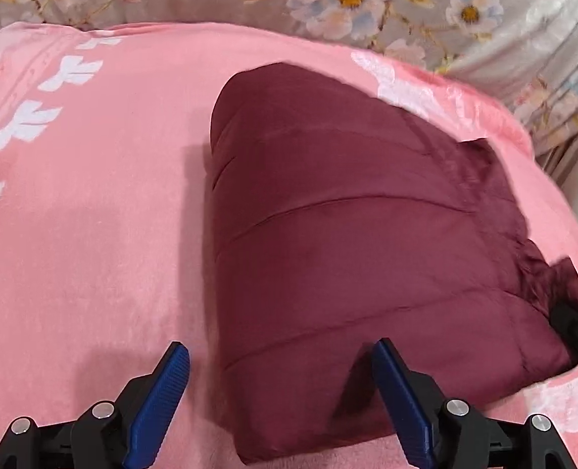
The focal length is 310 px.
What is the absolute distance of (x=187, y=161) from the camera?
11.72 inches

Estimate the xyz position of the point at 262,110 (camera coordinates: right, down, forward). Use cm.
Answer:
(-1.7, -8.5, 20.1)

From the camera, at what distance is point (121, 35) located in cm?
48.0

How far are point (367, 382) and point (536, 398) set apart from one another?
0.916ft

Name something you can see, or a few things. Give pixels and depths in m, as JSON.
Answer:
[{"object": "pink blanket", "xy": [44, 256], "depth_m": 0.192}, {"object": "folded maroon quilted jacket", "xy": [352, 256], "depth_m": 0.140}]

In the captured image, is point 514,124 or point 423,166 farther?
point 514,124

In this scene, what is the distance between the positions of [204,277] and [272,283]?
0.099 m

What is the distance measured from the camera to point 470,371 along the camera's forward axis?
0.382 ft

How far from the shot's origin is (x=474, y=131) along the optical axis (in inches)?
24.91

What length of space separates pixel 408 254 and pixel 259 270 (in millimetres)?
72

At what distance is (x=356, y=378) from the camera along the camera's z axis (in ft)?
0.366

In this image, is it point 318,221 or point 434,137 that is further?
point 434,137

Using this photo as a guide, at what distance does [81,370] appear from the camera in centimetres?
15.3

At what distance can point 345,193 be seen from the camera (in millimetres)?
158

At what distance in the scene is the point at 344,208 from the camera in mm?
153

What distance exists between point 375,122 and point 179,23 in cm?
59.1

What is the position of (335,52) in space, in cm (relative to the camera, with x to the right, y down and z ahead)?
(10.7, -42.0, 62.5)

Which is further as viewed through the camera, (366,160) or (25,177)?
(25,177)
